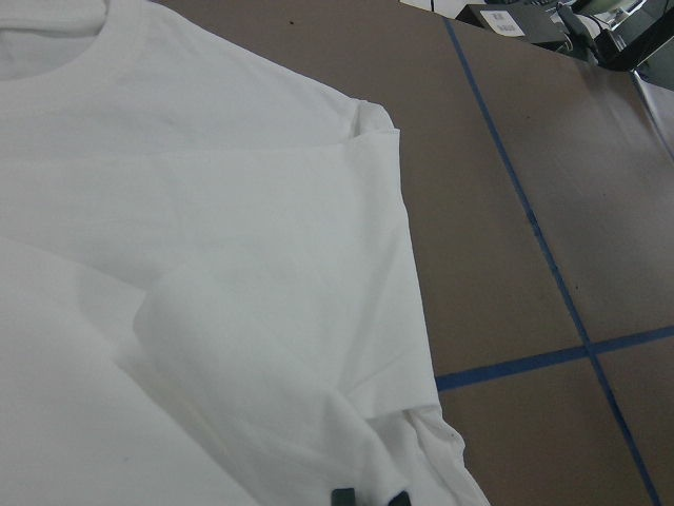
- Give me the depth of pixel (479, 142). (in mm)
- 482 millimetres
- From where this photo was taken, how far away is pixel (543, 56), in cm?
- 65.5 centimetres
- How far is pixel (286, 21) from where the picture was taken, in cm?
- 42.1 centimetres
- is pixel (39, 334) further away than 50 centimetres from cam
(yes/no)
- No
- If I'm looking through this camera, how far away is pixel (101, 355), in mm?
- 233 millimetres
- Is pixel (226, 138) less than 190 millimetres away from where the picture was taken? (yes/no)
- No
